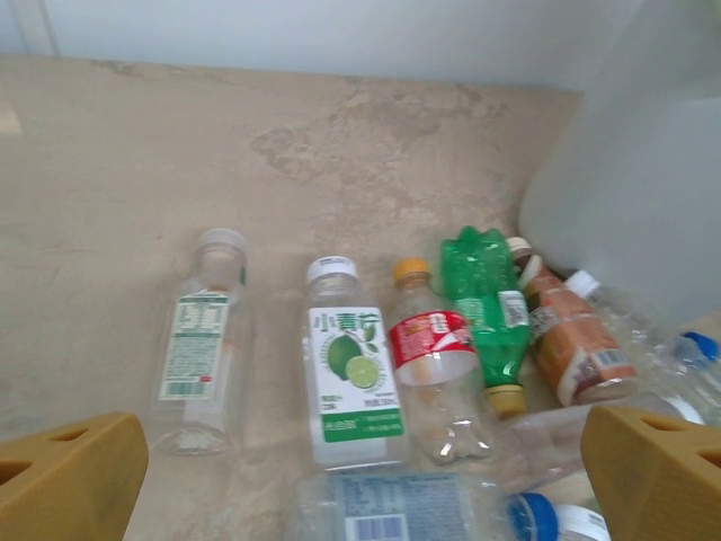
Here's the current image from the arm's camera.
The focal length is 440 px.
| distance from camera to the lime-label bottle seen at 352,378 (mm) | 289 |
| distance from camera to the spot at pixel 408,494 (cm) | 24.1 |
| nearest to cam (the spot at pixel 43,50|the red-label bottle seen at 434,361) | red-label bottle seen at 434,361 |
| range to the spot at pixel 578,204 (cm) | 37.9 |
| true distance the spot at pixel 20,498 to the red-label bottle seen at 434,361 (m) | 0.255 |
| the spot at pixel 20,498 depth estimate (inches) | 2.5 |
